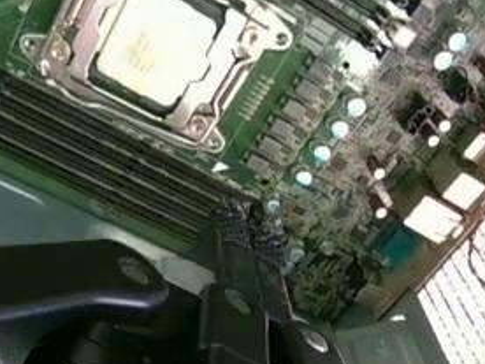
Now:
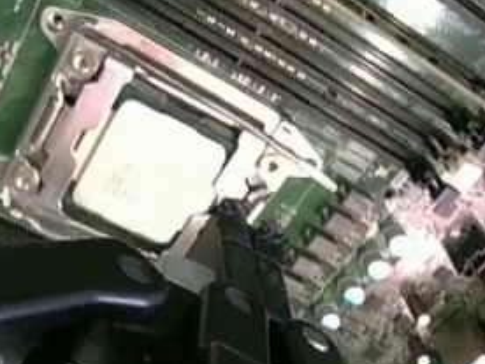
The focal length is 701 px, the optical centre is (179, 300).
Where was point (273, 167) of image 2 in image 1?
[253, 39]
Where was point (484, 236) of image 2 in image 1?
[424, 101]
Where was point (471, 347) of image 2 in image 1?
[418, 195]
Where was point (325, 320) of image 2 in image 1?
[300, 176]
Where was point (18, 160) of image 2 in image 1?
[54, 35]
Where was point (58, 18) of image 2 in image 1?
out of view
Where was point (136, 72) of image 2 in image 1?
out of view
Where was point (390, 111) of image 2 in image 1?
out of view
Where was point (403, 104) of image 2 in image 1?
out of view
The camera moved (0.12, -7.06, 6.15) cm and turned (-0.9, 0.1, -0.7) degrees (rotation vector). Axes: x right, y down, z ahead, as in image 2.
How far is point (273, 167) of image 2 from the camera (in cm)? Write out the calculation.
Same point in image 1: (253, 39)
Lens distortion: small
With the camera's turn undone = (253, 39) rotated by (0.9, -0.1, 0.7) degrees = (255, 27)
Disparity in y = 27 - 167 = -140 px
Pixels from centre = 27 - 300 = -273 px
Depth = (focal length * move down - pixels from centre * move ahead) / disparity = (701 * (-7.06) - (-273) * 6.15) / (-140) = (-4949.06 - (-1678.95)) / (-140) = -3270.11 / (-140) = 23.4 cm
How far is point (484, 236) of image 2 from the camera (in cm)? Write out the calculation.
Same point in image 1: (424, 101)
Lens distortion: small
With the camera's turn undone = (424, 101) rotated by (0.9, -0.1, 0.7) degrees = (426, 92)
Disparity in y = 92 - 236 = -144 px
Pixels from centre = 92 - 300 = -208 px
Depth = (focal length * move down - pixels from centre * move ahead) / disparity = (701 * (-7.06) - (-208) * 6.15) / (-144) = (-4949.06 - (-1279.2)) / (-144) = -3669.86 / (-144) = 25.5 cm
